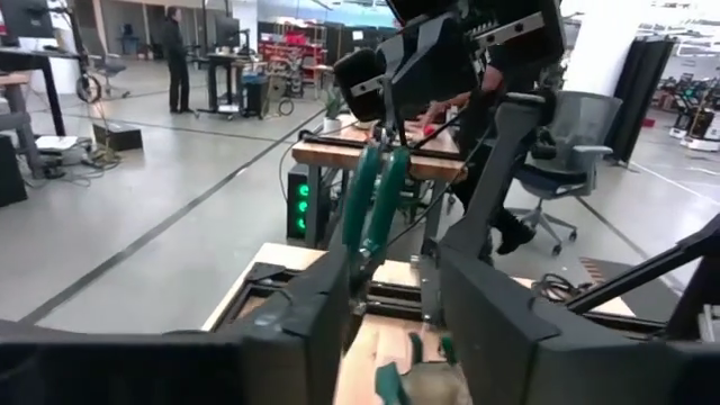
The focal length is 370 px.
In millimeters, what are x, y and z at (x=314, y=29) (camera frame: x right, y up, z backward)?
(-744, 2733, -5640)

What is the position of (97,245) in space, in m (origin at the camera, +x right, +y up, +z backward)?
(-1.676, -0.253, -2.282)

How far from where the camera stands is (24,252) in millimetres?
2128

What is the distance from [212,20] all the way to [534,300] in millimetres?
6440

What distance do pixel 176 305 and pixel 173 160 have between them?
2492 mm

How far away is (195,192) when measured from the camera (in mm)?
3162

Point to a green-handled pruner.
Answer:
(374, 208)

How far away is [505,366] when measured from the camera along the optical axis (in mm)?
67

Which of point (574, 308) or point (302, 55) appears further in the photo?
point (302, 55)

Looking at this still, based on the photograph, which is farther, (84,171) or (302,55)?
(302,55)

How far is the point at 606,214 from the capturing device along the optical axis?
11.269 feet

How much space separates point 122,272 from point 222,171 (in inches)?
72.53

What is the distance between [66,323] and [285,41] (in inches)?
199.85

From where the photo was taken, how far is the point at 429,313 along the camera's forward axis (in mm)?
624

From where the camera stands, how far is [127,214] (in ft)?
8.851

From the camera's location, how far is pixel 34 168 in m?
3.059

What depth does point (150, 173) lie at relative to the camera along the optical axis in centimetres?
346.6

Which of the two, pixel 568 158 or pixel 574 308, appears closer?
pixel 574 308
